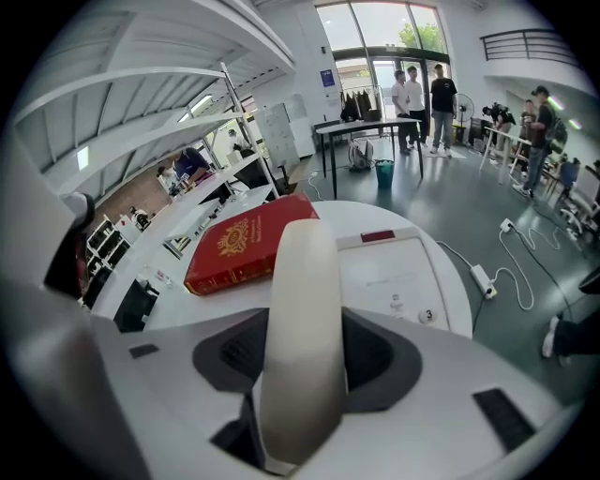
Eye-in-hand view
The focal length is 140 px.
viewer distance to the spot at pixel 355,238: 15.5 centimeters
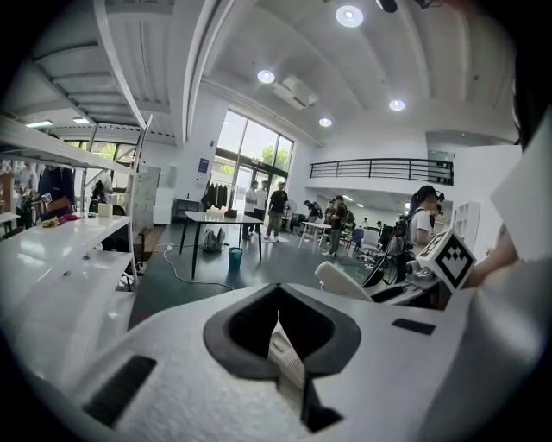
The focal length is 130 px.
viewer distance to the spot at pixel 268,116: 456.5 centimeters
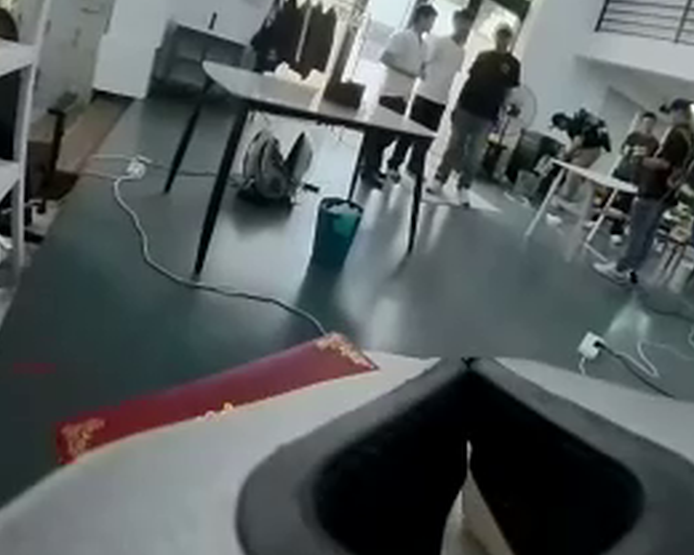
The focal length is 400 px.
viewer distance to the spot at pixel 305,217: 244.7 centimeters
